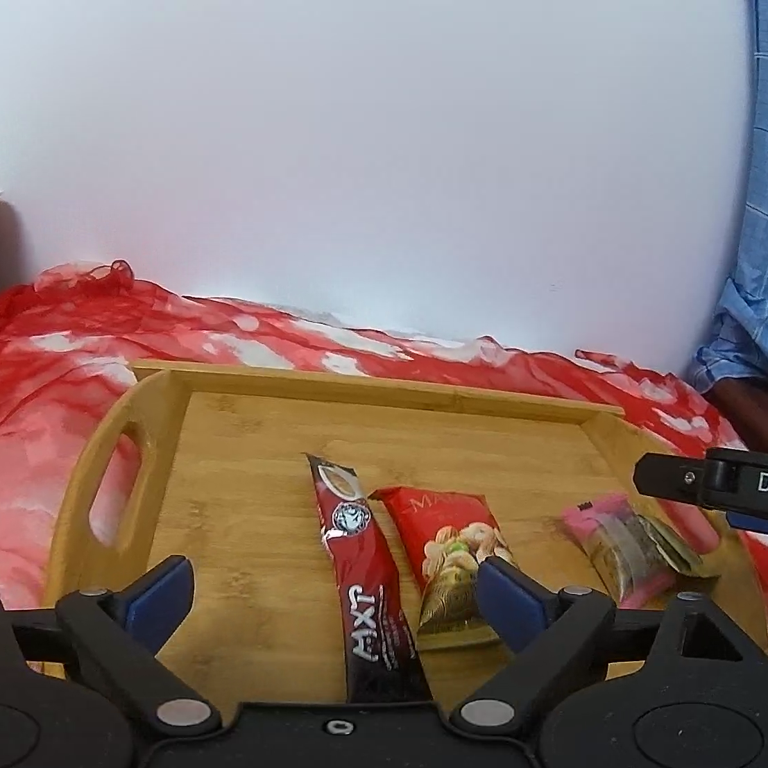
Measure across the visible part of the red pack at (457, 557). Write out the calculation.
True size ≈ 4.2 cm
Edges: (412, 572), (505, 542)
Apparent size = √((505 − 412)² + (572 − 542)²) = 98 px
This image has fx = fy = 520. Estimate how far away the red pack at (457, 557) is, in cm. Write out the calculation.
Distance from the camera = focal length × true size ÷ apparent size = 520 × 4.2 ÷ 98 = 22.3 cm
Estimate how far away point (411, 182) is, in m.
0.522
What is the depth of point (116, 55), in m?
0.420
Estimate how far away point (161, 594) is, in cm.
11.8
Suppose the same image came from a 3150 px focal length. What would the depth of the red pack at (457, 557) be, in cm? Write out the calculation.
Distance from the camera = focal length × true size ÷ apparent size = 3150 × 4.2 ÷ 98 = 135.0 cm
